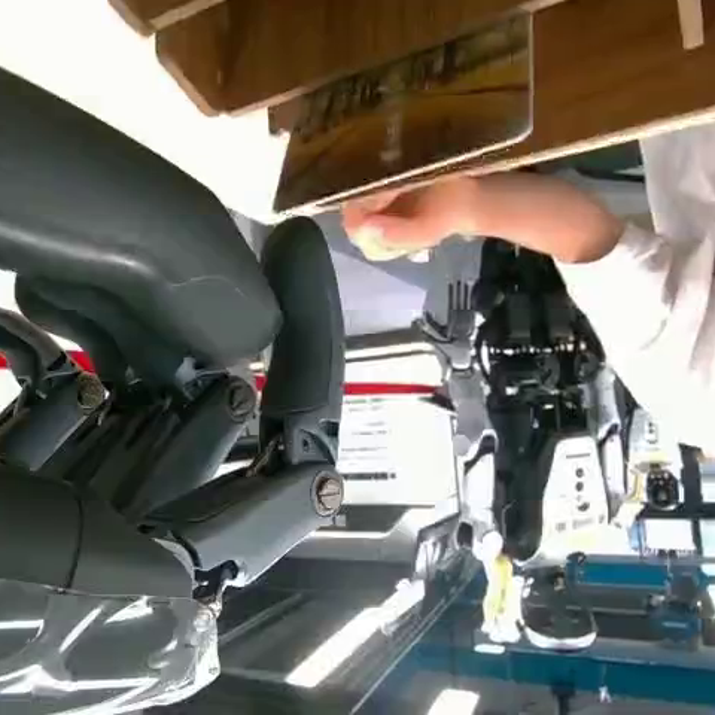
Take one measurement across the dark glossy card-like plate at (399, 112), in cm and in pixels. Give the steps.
Actual span ~ 5.5 cm
Edge pixels: (282, 168), (532, 70)
Apparent span = sqrt((532 - 282)**2 + (168 - 70)**2) = 269 px
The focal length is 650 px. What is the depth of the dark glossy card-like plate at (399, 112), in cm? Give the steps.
Distance from the camera = focal length * actual span / apparent span = 650 * 5.5 / 269 = 13.3 cm
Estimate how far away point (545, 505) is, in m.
1.879
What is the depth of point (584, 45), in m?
0.151
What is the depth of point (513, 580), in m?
1.993
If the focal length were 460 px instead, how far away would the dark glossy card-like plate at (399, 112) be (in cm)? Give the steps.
Distance from the camera = focal length * actual span / apparent span = 460 * 5.5 / 269 = 9.4 cm
